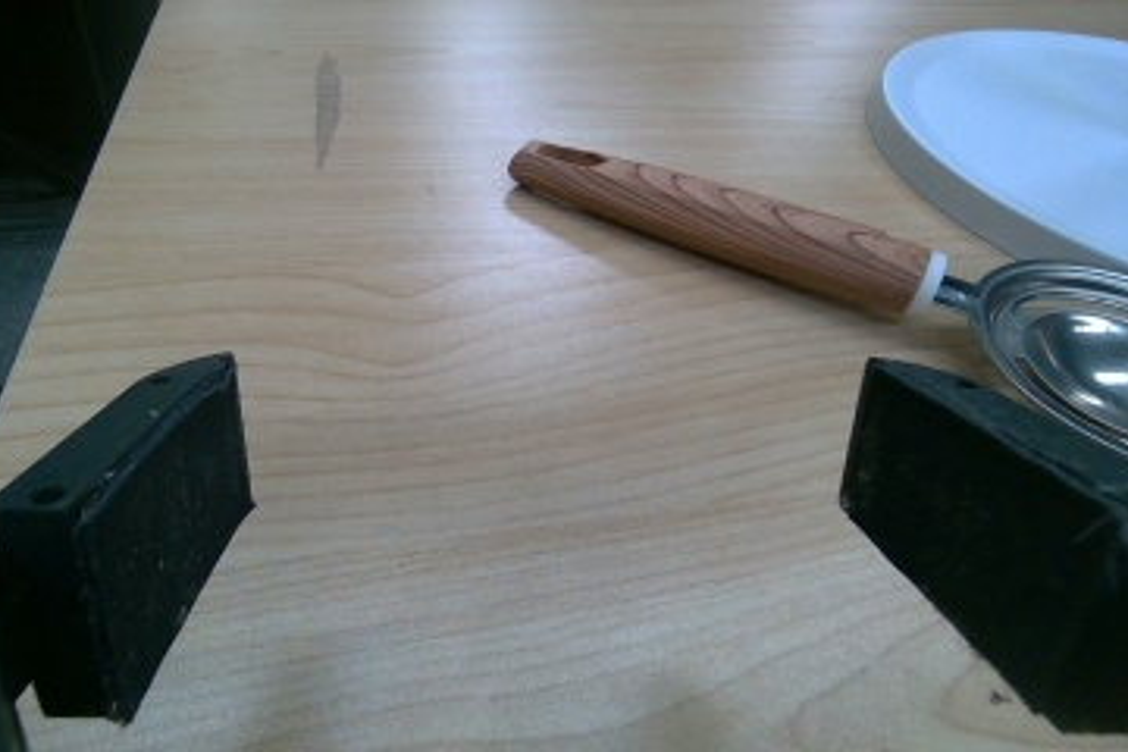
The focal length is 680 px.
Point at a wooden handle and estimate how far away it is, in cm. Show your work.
Pixel: (835, 258)
Edges: (511, 160), (934, 287)
Span in pixels = √((934 - 511)² + (287 - 160)²) = 442 px
Physical span ≈ 12.1 cm
Distance = focal length × physical span / span in pixels = 680 × 12.1 / 442 = 18.6 cm
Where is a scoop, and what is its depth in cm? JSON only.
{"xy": [1054, 311], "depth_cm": 17.3}
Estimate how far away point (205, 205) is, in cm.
20.3
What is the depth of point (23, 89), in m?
1.04
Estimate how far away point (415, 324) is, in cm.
17.3
